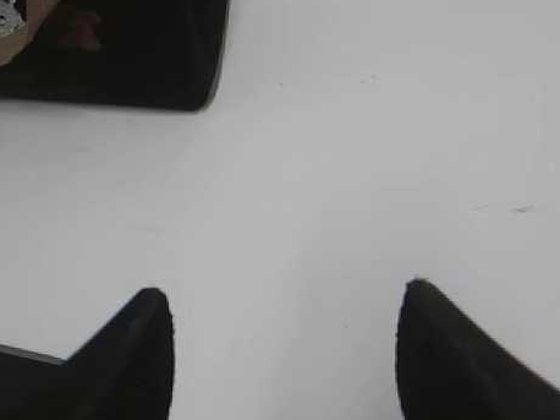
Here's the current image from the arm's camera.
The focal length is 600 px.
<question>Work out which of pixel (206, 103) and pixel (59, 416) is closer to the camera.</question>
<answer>Looks like pixel (59, 416).</answer>
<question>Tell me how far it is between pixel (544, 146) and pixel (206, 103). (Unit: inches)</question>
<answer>Around 8.8 inches.</answer>
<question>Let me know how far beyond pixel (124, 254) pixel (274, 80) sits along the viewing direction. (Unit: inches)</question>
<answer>Depth difference is 2.4 inches.</answer>
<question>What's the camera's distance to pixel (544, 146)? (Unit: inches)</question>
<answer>I'd estimate 15.1 inches.</answer>
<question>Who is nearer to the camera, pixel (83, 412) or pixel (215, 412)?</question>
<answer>Pixel (83, 412), it seems.</answer>
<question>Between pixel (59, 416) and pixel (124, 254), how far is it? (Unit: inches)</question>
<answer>Estimated: 11.3 inches.</answer>
